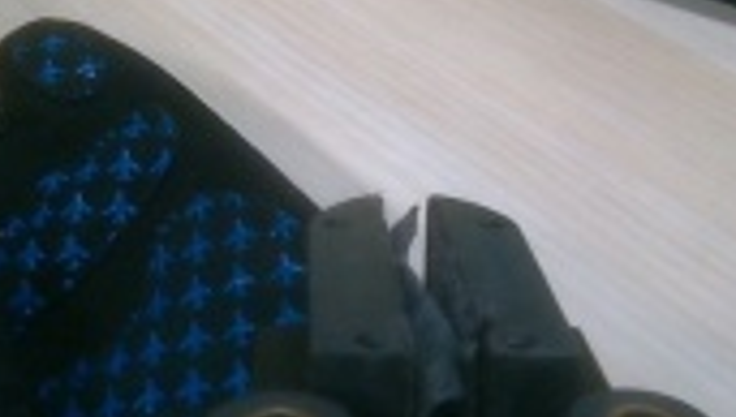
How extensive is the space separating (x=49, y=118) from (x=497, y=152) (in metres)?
0.076

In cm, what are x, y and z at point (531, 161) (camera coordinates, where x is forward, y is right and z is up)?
(16.4, 2.8, 0.8)

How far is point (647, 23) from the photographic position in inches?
6.93

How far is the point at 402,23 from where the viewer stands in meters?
0.185

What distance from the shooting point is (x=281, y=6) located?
19.3cm

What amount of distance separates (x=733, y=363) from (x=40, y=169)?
10.6 centimetres

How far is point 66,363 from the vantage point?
113mm

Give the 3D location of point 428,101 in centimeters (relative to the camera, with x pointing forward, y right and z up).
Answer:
(17.4, 1.1, 2.0)

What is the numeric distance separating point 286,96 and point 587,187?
5.9 centimetres

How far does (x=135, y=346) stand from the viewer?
0.112 meters

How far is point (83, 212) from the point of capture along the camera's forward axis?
0.427ft

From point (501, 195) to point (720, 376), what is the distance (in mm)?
45

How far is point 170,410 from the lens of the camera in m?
0.106

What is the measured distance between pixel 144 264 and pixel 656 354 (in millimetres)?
76

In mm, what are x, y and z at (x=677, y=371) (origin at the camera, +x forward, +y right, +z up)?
(140, 45, -24)

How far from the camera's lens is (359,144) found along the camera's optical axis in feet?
0.562

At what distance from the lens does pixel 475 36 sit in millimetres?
181

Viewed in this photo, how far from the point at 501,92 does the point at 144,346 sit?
0.290ft
